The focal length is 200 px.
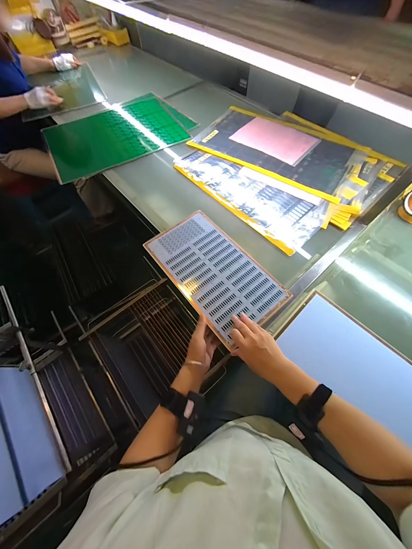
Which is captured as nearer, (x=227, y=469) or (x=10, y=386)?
(x=227, y=469)

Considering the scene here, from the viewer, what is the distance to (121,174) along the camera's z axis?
754 mm

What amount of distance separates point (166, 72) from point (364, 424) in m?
2.078

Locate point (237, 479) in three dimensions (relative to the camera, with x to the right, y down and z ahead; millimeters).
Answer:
(35, 231, 224)

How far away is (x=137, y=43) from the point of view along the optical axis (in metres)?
1.338

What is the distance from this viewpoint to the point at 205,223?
63.6cm

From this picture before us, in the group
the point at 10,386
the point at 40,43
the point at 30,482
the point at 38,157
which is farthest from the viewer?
the point at 40,43

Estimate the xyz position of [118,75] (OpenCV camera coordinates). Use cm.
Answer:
(-65.2, -149.0, 149.4)

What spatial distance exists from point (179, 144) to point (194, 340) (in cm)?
78.0

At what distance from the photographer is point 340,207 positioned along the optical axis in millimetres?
633

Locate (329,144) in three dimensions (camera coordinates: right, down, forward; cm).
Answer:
(47.2, -49.6, 76.3)

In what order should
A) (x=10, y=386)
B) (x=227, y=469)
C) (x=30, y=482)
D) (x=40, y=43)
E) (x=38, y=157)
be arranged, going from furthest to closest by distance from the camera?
(x=40, y=43), (x=38, y=157), (x=10, y=386), (x=30, y=482), (x=227, y=469)

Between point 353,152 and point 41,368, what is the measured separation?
136.1 cm

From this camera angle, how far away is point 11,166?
1119 millimetres

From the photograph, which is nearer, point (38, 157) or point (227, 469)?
point (227, 469)

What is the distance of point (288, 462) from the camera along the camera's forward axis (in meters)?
0.257

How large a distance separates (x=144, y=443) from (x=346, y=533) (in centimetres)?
29.5

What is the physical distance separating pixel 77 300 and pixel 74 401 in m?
0.399

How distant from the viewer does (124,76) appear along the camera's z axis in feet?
4.906

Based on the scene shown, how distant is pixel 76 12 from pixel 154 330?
2022 millimetres

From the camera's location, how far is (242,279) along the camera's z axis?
55.2 cm

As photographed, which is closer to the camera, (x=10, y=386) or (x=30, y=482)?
(x=30, y=482)

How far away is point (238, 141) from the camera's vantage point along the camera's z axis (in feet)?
2.719
